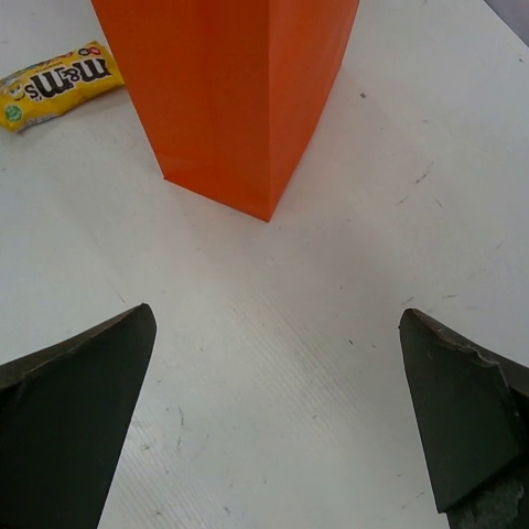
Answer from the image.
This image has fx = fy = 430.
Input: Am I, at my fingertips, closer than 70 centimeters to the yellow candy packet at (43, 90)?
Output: yep
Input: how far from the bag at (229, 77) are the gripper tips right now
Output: Close to 6.4 inches.
